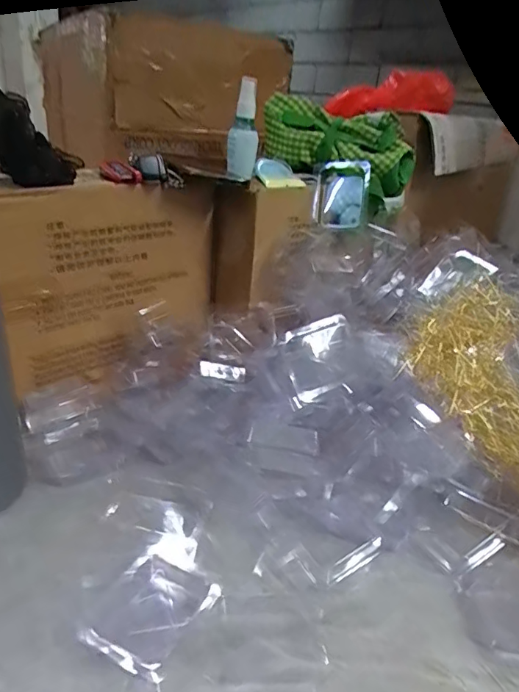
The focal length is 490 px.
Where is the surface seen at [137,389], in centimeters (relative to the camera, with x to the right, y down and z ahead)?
(-15.2, 5.5, 61.1)

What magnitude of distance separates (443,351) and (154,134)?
0.571m

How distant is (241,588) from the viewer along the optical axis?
468 millimetres

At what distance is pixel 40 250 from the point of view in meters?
0.515

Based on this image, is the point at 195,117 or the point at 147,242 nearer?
the point at 147,242

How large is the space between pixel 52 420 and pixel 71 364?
0.285 feet

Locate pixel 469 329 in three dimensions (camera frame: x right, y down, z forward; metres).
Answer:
(0.203, -0.016, 0.474)

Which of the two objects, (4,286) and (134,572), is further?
(4,286)

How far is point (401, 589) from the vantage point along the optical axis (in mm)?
427

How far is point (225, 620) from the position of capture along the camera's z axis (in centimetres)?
39.3

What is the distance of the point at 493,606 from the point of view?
41.2cm

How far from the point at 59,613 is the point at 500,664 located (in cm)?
33.9

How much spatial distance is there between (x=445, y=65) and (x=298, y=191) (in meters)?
1.199

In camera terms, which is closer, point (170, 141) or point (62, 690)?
point (62, 690)

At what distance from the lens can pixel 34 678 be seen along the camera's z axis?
33.8 centimetres

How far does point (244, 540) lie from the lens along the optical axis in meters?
0.480

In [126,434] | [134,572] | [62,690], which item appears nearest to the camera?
[62,690]

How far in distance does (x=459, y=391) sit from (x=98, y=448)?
396 mm

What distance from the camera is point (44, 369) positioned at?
576 mm

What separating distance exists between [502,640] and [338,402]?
24.0 cm

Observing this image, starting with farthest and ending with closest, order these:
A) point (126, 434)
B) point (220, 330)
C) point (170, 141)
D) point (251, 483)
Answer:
point (170, 141) > point (220, 330) > point (126, 434) > point (251, 483)

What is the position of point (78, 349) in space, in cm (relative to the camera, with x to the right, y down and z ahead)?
(-22.0, 0.4, 59.3)

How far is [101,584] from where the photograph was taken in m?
0.395
